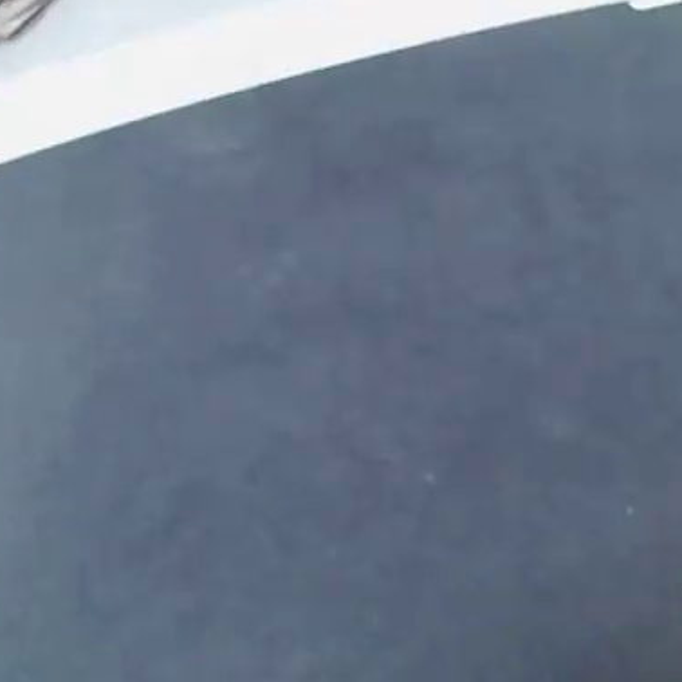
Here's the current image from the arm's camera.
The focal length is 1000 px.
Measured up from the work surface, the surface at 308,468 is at 0.0 cm.
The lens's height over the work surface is 48.7 cm.
